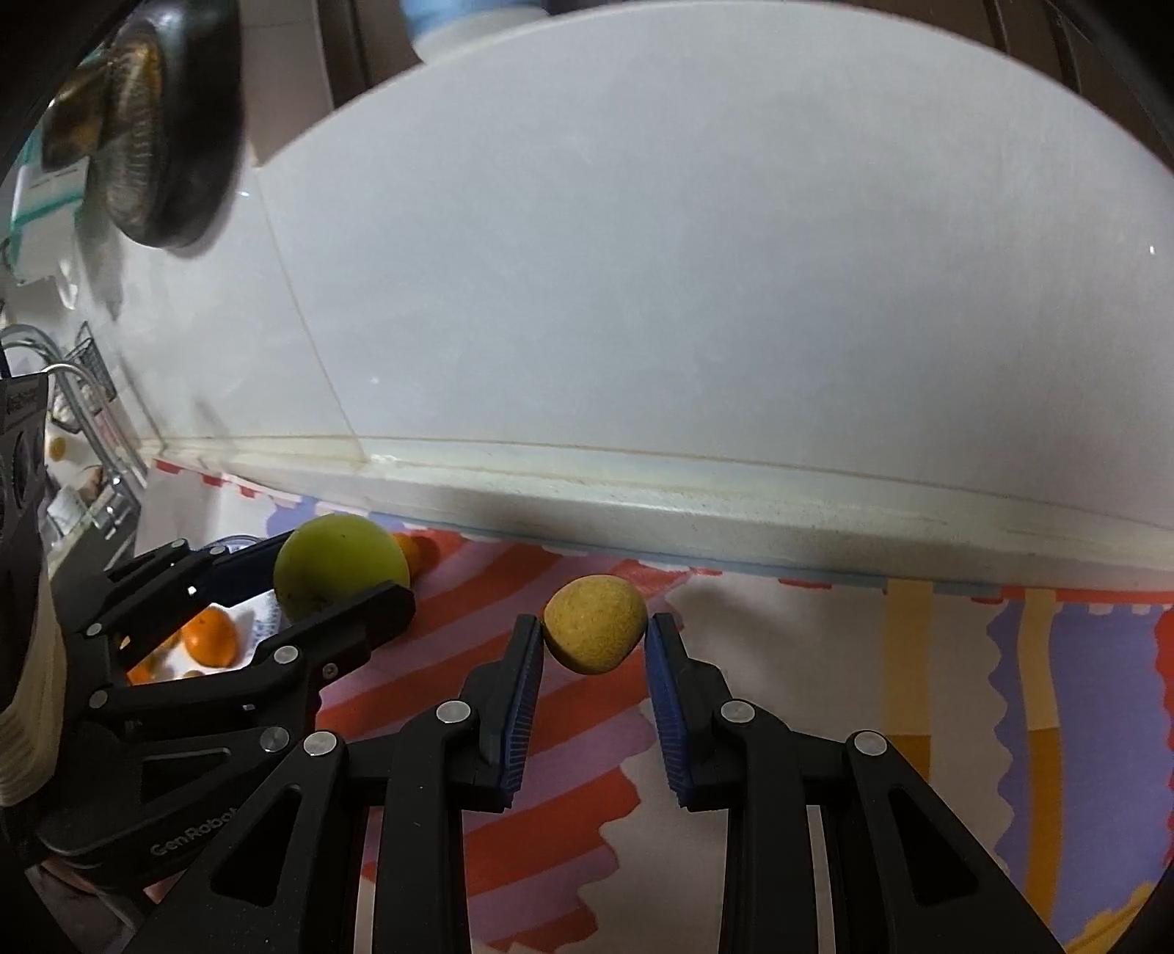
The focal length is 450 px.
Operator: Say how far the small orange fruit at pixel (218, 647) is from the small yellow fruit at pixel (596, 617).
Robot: 25.2 centimetres
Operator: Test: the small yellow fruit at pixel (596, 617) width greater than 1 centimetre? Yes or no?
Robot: yes
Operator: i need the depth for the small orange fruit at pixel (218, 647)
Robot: 19.5 centimetres
